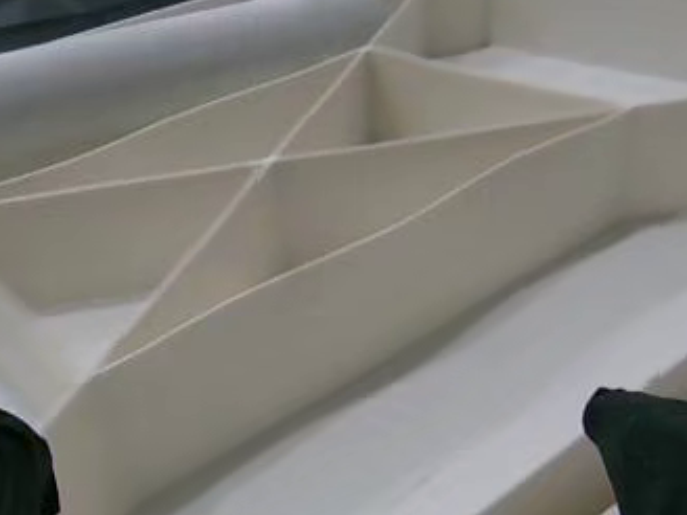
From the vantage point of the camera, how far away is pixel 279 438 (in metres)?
0.168

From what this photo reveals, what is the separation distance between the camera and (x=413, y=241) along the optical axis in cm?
18.6

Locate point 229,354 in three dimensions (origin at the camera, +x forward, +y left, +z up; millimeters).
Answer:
(159, 21, -18)

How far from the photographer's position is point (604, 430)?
0.101 metres

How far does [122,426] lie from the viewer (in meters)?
0.147

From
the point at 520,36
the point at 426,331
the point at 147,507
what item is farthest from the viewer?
the point at 520,36

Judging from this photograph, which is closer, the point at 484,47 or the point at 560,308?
the point at 560,308

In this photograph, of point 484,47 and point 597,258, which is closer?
point 597,258

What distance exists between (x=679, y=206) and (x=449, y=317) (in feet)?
0.251

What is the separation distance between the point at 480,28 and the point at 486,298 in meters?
0.211

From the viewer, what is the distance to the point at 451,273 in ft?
0.637

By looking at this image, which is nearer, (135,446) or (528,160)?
(135,446)

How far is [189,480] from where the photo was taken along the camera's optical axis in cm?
15.1

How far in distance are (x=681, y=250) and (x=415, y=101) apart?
0.105 meters

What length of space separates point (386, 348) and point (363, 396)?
0.012m

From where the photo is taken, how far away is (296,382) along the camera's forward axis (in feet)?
0.556

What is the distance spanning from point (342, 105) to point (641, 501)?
0.706 feet

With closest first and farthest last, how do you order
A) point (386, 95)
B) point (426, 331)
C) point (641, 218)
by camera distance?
point (426, 331) < point (641, 218) < point (386, 95)

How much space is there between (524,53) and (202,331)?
260mm

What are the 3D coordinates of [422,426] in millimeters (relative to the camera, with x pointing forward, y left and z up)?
(171, -15, -34)

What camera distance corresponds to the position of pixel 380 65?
0.300 m

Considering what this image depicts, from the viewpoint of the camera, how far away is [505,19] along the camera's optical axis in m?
0.382

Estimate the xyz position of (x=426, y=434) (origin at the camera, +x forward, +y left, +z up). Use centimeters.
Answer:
(16.9, -1.6, -3.5)
